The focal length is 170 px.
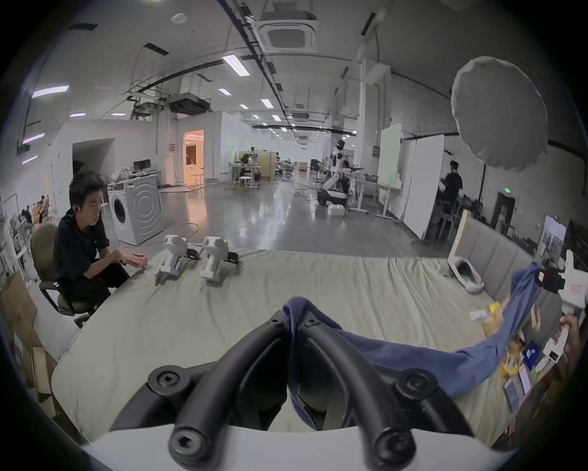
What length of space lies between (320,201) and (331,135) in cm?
372.5

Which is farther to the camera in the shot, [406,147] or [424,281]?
[406,147]

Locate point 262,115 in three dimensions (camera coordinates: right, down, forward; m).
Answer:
(-1.286, -5.016, 6.002)

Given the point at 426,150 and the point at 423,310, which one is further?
the point at 426,150

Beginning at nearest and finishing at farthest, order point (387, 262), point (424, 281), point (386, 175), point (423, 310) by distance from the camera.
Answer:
point (423, 310) → point (424, 281) → point (387, 262) → point (386, 175)

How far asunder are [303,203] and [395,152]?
2469mm

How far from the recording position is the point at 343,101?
17.027 feet

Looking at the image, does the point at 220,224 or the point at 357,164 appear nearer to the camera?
the point at 220,224

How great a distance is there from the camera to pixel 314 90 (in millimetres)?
5242

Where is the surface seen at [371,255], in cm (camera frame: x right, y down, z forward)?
(96.4, 24.0, 203.2)

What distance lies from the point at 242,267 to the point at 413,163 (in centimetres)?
358.8

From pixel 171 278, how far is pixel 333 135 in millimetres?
6986

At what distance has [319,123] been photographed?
610.2cm

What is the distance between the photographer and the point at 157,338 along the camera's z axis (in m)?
0.370

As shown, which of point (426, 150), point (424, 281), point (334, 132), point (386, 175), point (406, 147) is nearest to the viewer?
point (424, 281)

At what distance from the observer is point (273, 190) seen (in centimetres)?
526.3

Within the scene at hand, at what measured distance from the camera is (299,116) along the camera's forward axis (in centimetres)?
604.9

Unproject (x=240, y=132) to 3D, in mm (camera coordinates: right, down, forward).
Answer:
(-2213, -4314, 6168)

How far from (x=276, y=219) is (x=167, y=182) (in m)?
5.397

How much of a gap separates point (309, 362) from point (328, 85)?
7539 mm

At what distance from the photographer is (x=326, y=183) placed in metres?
3.866

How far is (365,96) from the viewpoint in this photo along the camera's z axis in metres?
4.170

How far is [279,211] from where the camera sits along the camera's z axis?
3.459 metres
